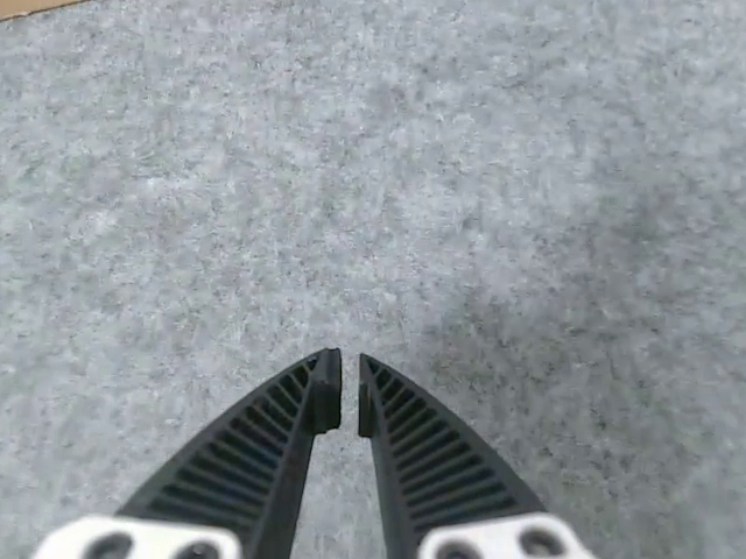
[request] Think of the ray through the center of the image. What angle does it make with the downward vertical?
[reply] 20°
